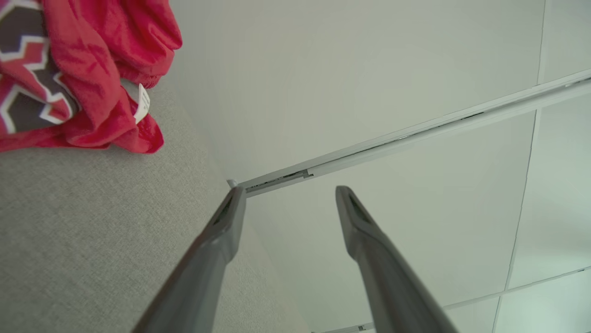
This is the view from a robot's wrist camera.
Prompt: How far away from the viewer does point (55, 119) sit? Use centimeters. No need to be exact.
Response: Point (55, 119) sits about 12 cm away.

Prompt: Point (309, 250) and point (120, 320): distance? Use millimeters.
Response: Somewhere around 837 mm.

